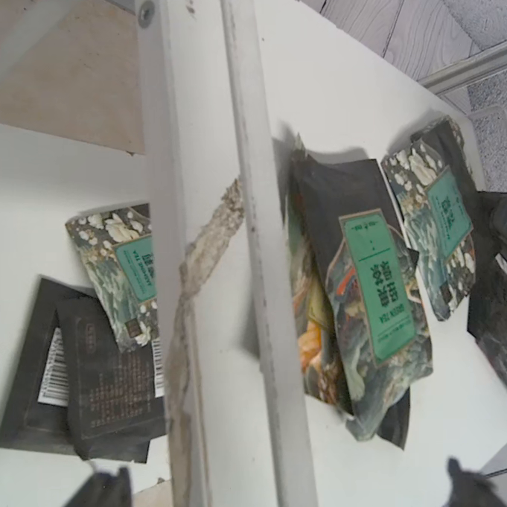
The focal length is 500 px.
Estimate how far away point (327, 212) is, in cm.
16.8
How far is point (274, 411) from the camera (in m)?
0.10
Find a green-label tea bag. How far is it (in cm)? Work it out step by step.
Pixel: (111, 235)
Opposite edges: (105, 211), (131, 351)
Apparent size = sqrt((131 - 105)^2 + (351 - 211)^2) = 142 px
True size ≈ 7.9 cm
Depth = focal length * true size / apparent size = 500 * 7.9 / 142 = 27.8 cm
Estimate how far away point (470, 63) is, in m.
0.84
